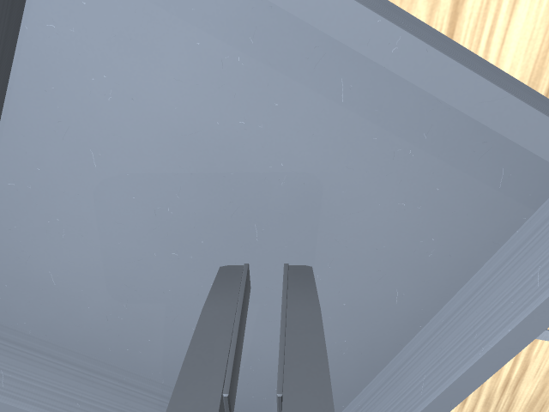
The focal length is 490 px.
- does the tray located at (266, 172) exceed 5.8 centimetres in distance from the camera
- yes
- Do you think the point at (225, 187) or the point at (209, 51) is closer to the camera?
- the point at (209, 51)
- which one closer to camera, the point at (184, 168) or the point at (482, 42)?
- the point at (482, 42)
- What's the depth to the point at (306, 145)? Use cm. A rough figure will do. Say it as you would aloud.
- thirteen centimetres
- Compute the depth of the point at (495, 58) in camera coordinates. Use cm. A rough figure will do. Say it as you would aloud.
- twelve centimetres
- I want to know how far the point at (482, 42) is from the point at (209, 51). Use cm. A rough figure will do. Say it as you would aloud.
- seven centimetres
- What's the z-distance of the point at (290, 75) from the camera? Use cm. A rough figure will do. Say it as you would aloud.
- twelve centimetres
